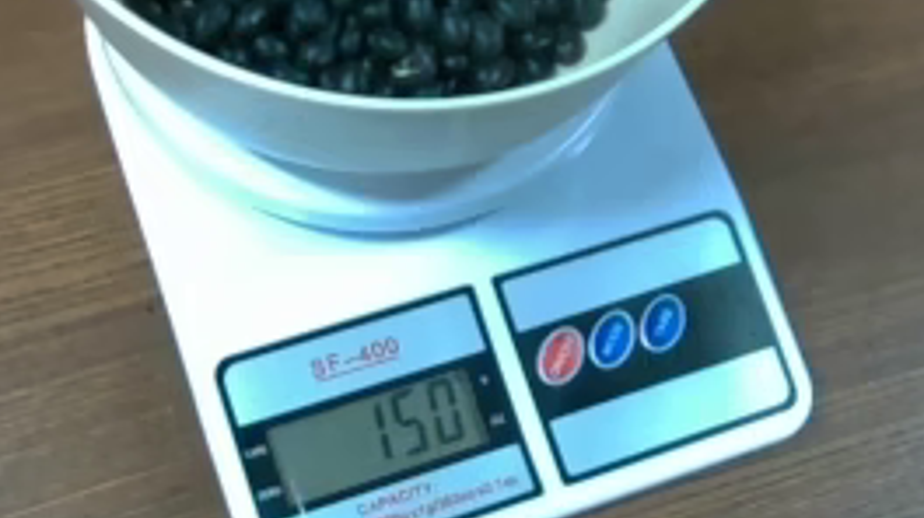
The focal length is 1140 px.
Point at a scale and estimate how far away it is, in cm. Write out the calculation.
Pixel: (484, 344)
Edge pixels: (175, 325), (713, 146)
Apparent size = sqrt((713 - 175)**2 + (325 - 146)**2) = 567 px
Real size ~ 15.0 cm
Depth = focal length * real size / apparent size = 1140 * 15.0 / 567 = 30.2 cm
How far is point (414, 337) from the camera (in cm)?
28.4
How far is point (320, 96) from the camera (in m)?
0.208
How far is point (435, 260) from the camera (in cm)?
28.8
